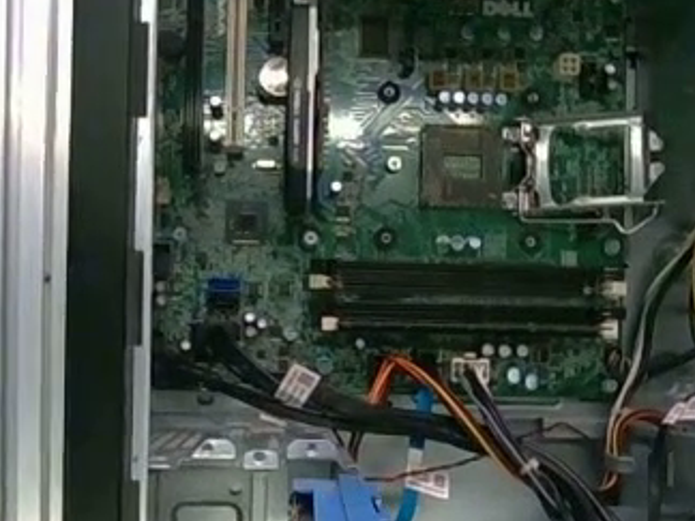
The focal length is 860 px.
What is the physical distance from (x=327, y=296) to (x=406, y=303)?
0.133 feet

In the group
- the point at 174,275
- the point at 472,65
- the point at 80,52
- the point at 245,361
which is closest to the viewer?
the point at 80,52

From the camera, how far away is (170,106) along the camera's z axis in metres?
0.44

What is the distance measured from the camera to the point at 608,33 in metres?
0.47

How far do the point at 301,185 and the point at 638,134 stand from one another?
0.18m

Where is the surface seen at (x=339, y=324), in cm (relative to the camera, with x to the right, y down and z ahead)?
(-0.4, 3.2, 42.2)

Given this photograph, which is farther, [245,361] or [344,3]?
[344,3]

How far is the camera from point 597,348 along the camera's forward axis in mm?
448

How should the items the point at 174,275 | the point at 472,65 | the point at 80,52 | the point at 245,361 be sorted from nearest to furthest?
the point at 80,52 → the point at 245,361 → the point at 174,275 → the point at 472,65

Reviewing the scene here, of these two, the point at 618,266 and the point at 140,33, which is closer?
the point at 140,33

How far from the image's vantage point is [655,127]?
444 millimetres

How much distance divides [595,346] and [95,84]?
11.33 inches

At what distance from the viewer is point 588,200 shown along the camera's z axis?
44.0 cm

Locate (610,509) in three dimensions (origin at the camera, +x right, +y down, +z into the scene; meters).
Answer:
(0.116, 0.110, 0.372)

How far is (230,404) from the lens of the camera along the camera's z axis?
436 mm

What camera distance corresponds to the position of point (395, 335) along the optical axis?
43.3 cm

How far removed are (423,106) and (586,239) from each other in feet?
0.36

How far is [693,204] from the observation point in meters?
0.41

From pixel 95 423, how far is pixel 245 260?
6.98 inches

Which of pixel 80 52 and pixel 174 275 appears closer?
pixel 80 52

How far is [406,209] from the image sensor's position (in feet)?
1.47

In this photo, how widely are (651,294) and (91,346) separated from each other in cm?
29.8

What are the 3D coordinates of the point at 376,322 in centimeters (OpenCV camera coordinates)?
(1.4, 3.2, 42.7)
